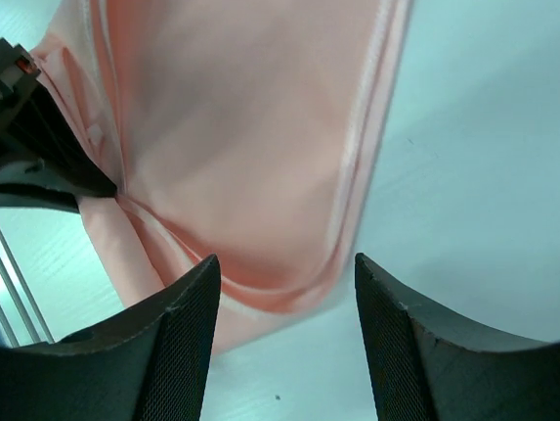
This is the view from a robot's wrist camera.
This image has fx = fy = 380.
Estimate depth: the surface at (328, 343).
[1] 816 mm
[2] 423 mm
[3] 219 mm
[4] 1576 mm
[3]
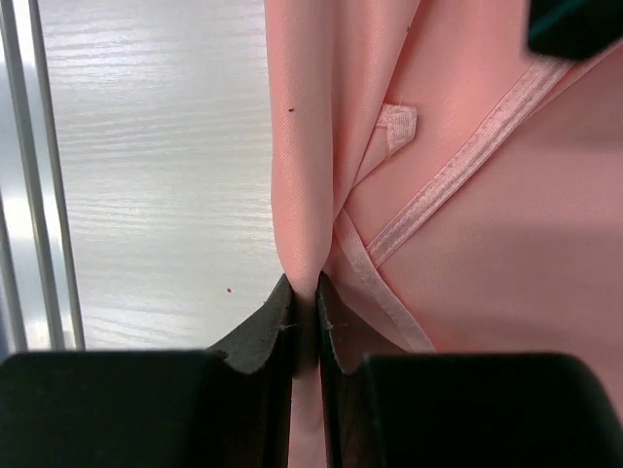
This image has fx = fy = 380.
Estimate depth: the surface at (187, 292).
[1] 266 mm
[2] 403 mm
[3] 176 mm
[3]
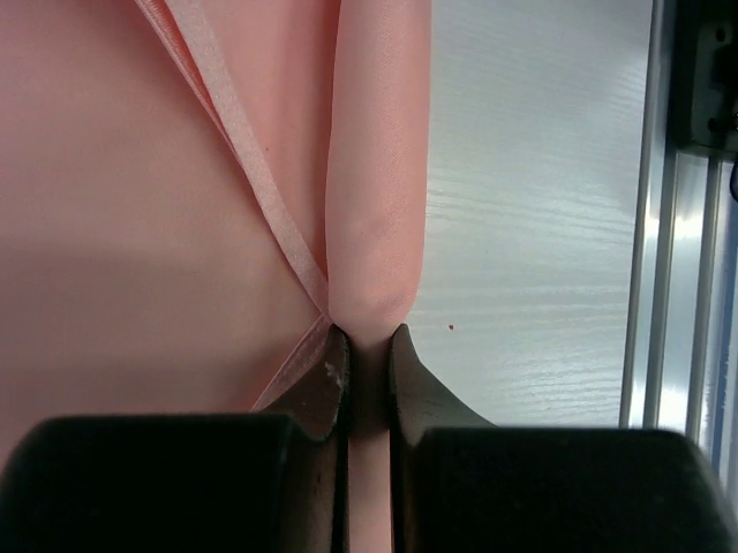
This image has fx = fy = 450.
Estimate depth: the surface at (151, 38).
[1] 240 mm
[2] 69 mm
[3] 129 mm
[3]
